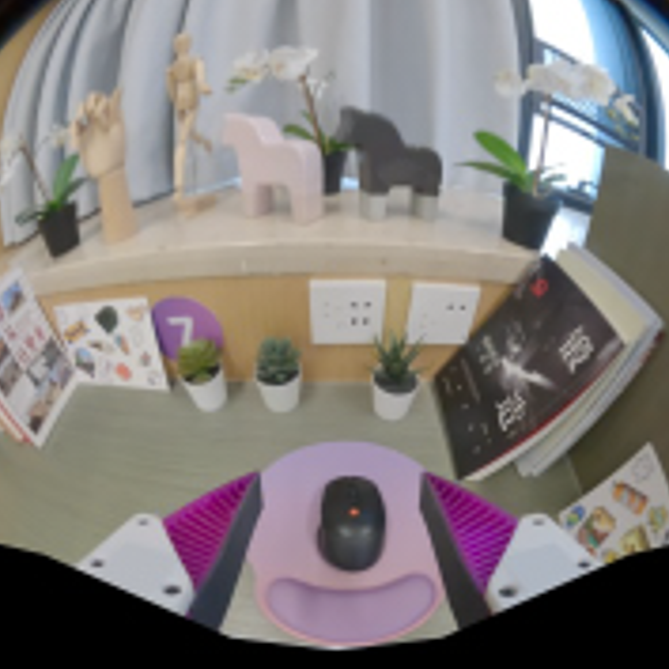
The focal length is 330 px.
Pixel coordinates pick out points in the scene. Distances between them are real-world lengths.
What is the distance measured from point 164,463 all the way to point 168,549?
341 mm

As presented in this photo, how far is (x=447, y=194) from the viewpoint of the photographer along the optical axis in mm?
602

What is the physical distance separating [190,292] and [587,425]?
1.661 ft

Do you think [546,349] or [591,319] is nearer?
[591,319]

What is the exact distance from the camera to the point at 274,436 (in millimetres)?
402

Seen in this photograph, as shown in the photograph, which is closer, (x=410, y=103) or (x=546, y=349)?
(x=546, y=349)

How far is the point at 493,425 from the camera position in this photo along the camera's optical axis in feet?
1.090

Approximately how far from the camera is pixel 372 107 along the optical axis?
58.2cm

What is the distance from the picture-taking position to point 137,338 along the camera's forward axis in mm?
417

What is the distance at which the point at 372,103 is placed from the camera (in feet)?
1.887

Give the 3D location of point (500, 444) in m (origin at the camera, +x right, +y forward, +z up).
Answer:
(0.179, 0.310, -0.116)

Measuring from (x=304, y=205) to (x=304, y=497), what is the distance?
0.339 metres

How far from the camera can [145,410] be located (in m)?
0.425

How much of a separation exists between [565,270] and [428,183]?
210 millimetres

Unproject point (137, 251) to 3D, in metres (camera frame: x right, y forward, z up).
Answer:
(-0.251, 0.361, 0.110)

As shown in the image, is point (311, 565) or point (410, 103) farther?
point (410, 103)

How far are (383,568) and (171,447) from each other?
0.298m

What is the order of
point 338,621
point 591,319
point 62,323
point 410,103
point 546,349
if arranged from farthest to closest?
point 410,103, point 62,323, point 546,349, point 591,319, point 338,621

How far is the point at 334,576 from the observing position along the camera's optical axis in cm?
25.4

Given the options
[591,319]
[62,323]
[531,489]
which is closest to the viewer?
[591,319]

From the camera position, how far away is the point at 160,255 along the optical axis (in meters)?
0.356

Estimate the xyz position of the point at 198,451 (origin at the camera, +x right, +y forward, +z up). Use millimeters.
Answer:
(-173, 376, -147)

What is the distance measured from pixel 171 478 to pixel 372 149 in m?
0.468
